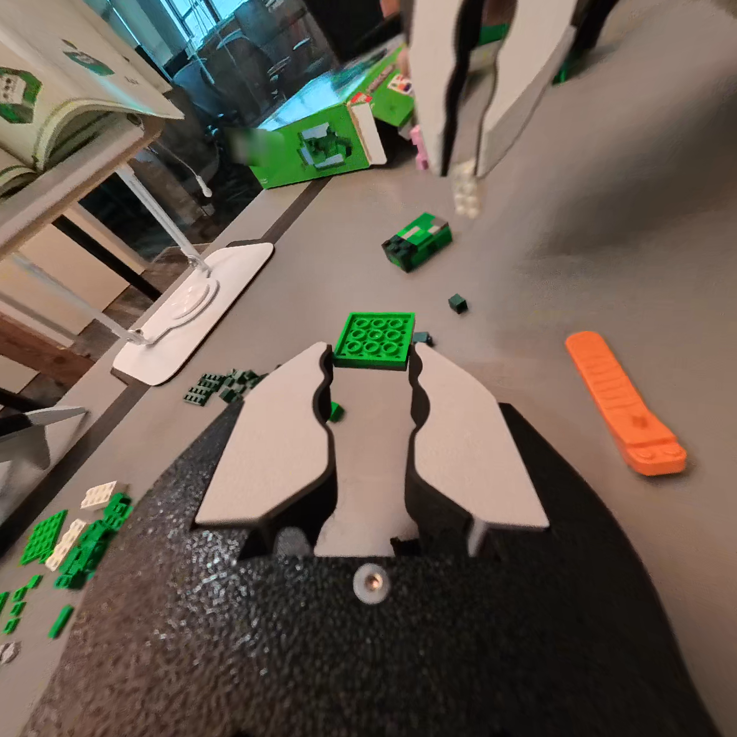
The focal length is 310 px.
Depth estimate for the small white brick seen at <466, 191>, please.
0.170 m
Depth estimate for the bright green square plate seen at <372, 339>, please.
0.136 m
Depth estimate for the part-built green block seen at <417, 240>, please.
0.250 m
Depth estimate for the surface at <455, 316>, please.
0.211 m
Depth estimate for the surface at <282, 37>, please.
2.922 m
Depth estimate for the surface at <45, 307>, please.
2.713 m
